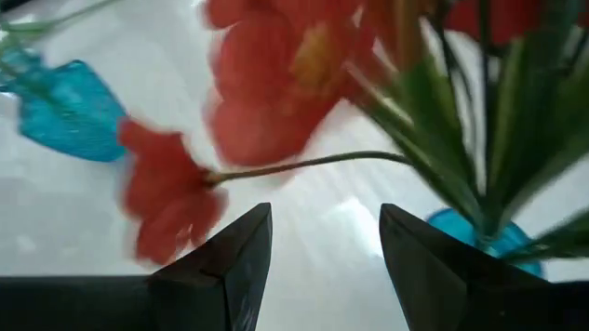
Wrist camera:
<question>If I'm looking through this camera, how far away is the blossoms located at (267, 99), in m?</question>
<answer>0.087 metres</answer>
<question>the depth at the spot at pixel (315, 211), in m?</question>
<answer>0.287 metres</answer>
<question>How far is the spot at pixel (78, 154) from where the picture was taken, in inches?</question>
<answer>11.9 inches</answer>
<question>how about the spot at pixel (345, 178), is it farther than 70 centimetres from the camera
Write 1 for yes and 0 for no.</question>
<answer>0</answer>
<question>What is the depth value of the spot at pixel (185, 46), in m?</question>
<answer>0.424 metres</answer>
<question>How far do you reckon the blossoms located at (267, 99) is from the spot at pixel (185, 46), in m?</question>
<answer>0.395 metres</answer>
